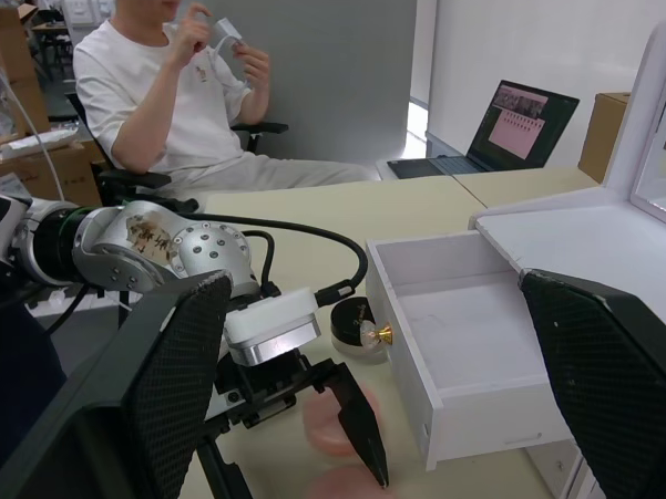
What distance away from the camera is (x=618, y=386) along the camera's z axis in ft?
0.23

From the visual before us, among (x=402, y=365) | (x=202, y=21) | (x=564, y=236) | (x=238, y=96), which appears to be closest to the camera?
(x=402, y=365)

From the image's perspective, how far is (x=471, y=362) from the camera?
25.7 centimetres

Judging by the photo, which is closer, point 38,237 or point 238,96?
point 38,237

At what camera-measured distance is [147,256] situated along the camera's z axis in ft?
0.96

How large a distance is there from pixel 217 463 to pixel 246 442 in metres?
0.07

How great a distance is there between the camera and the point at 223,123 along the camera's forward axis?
1.24m

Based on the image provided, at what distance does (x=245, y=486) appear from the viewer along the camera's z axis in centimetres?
23.7

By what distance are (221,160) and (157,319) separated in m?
1.21

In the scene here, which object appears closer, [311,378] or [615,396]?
[615,396]

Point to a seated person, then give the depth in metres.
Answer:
[167, 96], 0.983 metres

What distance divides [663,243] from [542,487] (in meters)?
0.17

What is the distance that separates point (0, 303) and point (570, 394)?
13.81 inches

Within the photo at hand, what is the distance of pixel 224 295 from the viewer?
9.2 centimetres

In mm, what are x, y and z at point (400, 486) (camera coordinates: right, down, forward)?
(42, 147, 270)

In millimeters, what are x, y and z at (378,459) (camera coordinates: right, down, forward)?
(27, 126, 261)

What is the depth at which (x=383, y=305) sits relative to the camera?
264 millimetres

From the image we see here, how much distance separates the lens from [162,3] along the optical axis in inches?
39.73
